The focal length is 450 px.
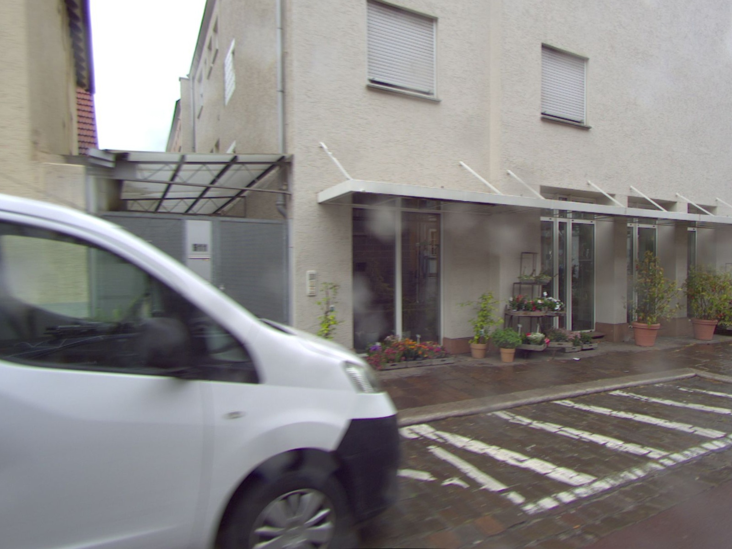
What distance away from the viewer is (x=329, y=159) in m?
6.81

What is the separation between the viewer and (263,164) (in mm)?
7316

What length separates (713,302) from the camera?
9.41 meters

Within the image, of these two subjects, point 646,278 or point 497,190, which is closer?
point 497,190

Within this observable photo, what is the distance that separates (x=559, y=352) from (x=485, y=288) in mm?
1628

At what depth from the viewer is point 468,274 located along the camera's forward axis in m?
7.97

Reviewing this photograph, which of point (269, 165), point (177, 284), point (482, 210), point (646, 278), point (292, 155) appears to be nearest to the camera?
point (177, 284)

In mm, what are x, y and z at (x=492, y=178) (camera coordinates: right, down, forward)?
(2277, -1641, 7902)

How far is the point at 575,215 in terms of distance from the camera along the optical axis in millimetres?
9425

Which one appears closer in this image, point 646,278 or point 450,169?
point 450,169

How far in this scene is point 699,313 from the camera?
1012cm

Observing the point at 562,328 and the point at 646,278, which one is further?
the point at 646,278

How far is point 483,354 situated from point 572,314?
11.6 ft

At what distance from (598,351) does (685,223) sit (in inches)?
187

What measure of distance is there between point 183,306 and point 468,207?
6576 millimetres

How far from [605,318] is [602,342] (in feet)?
3.55

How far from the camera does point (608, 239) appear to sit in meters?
9.38

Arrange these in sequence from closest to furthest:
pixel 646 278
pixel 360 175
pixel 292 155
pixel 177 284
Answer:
pixel 177 284 < pixel 360 175 < pixel 292 155 < pixel 646 278

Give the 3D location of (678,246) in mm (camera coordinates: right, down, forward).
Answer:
(7549, -651, 10363)

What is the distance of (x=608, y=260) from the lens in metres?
9.37

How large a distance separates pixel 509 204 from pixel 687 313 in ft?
19.2

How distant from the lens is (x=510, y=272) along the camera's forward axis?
8.03 metres

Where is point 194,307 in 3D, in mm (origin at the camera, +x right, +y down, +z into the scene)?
(-725, 137, 1982)
